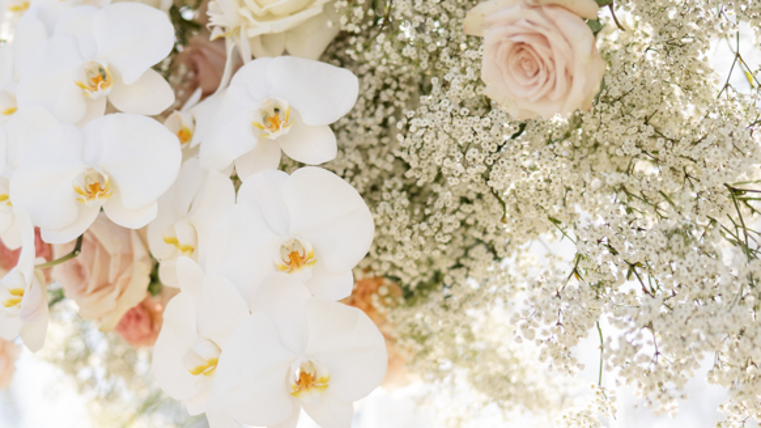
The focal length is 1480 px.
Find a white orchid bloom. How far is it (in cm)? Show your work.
Pixel: (300, 365)
Opposite edges: (212, 392), (385, 344)
Apparent span = √((385 − 212)² + (392 − 344)²) = 180 px
True span ≈ 8.3 cm
Distance = focal length × true span / apparent span = 1480 × 8.3 / 180 = 68.2 cm
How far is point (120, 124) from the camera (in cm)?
74.0
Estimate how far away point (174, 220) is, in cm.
75.5
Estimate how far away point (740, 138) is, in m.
0.672
